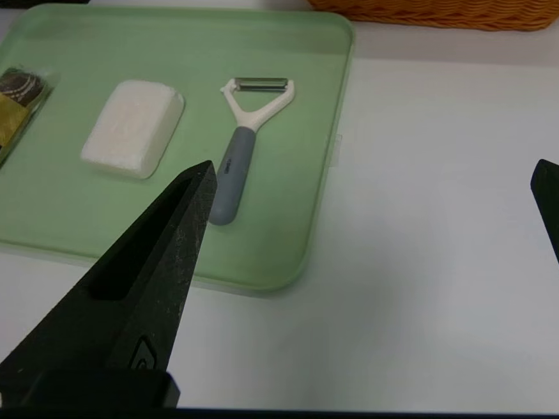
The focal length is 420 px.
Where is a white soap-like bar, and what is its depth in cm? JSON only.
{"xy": [138, 117], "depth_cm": 34.5}
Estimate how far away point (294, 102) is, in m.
0.363
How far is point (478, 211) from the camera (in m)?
0.304
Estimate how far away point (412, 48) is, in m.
0.376
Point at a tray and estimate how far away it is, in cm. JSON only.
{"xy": [56, 205], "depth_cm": 35.2}
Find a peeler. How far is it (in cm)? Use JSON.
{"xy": [232, 168], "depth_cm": 32.1}
